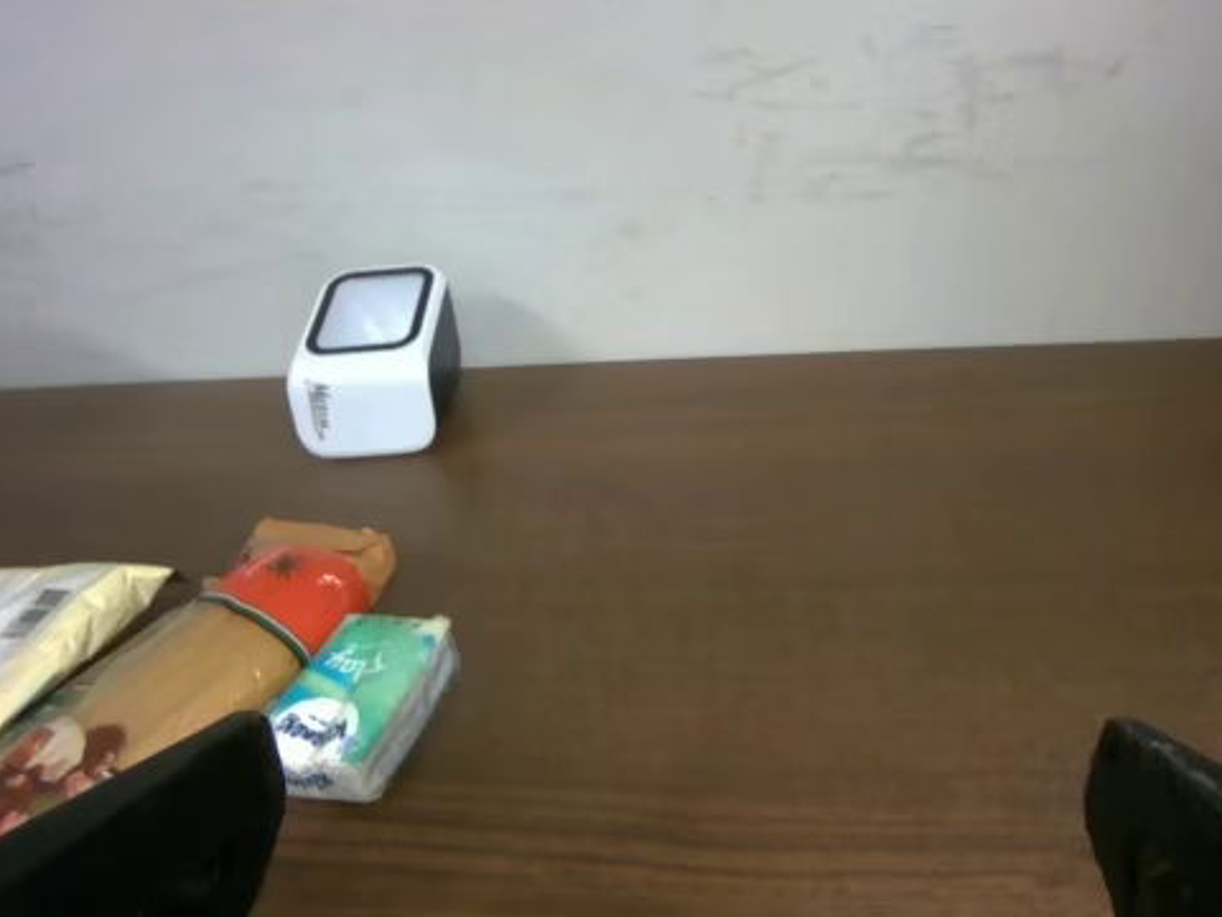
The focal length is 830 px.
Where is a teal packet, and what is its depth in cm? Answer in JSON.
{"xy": [350, 714], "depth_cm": 29.9}
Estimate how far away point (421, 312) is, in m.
0.545
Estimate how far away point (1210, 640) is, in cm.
33.8
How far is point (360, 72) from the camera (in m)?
0.551
